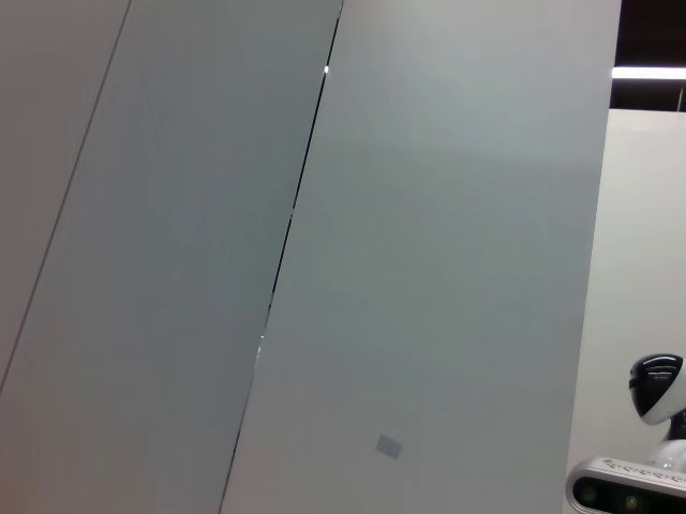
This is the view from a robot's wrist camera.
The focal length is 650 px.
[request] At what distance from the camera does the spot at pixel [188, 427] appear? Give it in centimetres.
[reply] 73.6 centimetres
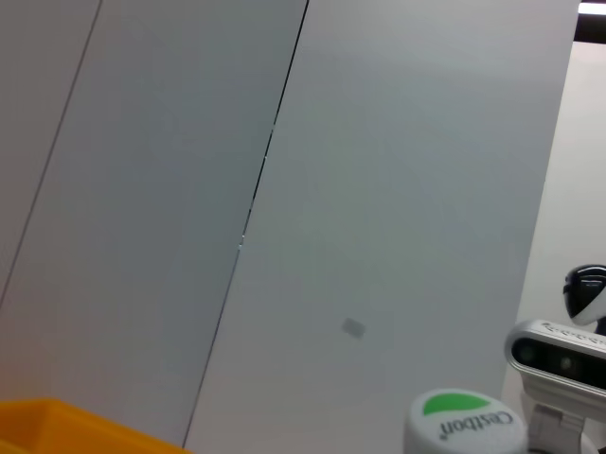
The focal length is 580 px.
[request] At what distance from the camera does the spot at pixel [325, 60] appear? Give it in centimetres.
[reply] 88.3 centimetres
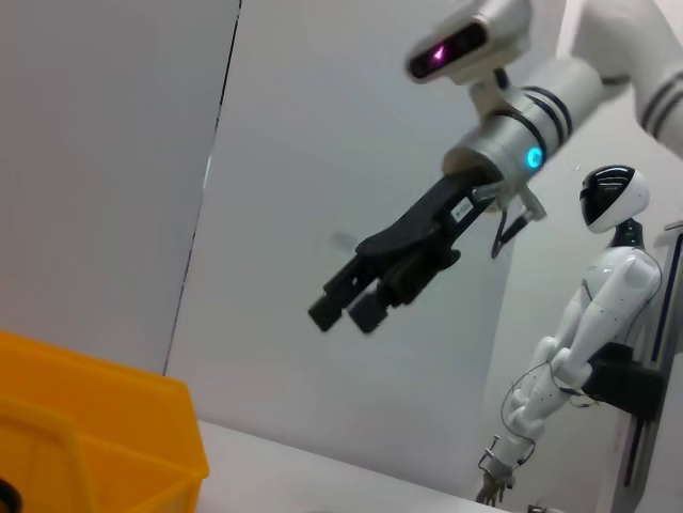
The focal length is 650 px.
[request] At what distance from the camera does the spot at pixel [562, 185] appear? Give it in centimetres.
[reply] 227.1 centimetres
